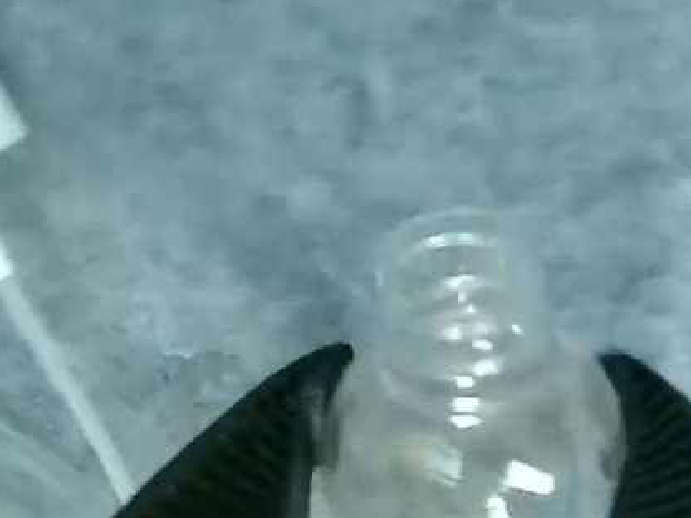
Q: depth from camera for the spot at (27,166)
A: approx. 12.1 cm
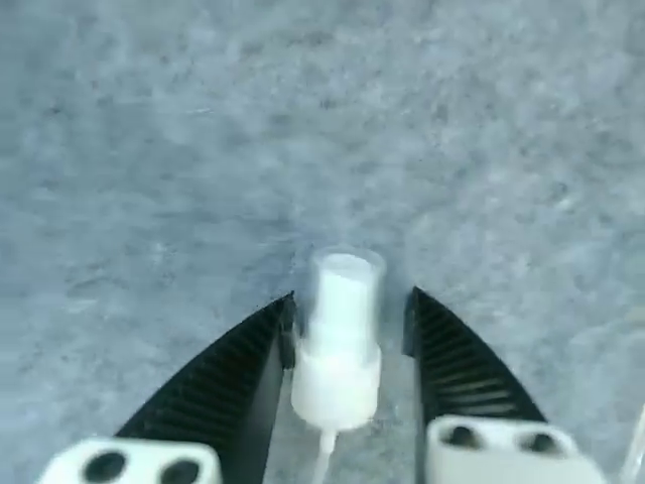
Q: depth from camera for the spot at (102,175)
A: approx. 11.1 cm
